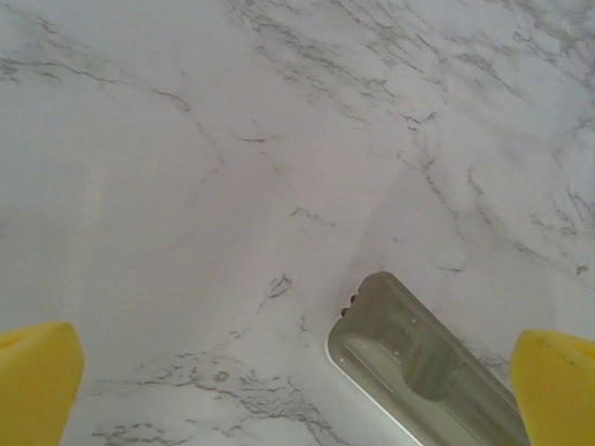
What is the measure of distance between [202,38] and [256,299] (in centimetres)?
13.1

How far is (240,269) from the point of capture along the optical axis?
18.4 cm

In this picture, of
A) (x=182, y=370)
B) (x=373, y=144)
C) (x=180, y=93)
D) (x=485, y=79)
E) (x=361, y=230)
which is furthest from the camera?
(x=485, y=79)

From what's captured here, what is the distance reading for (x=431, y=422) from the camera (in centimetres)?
18.4

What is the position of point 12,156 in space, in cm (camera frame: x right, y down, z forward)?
(-10.6, -2.5, 15.7)

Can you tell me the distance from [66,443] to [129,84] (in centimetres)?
14.1

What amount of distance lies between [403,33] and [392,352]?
210mm

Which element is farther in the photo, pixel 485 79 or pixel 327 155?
pixel 485 79

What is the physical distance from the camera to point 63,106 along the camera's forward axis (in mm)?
171

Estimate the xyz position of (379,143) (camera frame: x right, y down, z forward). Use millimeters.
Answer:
(47, -45, 243)

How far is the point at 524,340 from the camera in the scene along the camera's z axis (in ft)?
0.30

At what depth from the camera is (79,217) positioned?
0.530 feet

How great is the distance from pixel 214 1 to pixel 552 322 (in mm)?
271

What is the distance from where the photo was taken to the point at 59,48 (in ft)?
0.58

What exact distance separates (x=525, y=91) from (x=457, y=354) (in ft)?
0.77

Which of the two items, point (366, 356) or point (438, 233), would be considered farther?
point (438, 233)

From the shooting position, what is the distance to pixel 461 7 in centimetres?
32.6

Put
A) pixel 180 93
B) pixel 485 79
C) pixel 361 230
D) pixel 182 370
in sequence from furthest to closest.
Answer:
pixel 485 79 > pixel 361 230 > pixel 180 93 > pixel 182 370

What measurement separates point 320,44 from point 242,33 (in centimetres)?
4.8

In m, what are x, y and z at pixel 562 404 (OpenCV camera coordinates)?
(0.048, 0.033, 0.079)

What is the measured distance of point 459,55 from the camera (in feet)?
1.00

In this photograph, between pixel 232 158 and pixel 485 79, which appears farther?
pixel 485 79

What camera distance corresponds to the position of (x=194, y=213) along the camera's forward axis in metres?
0.18
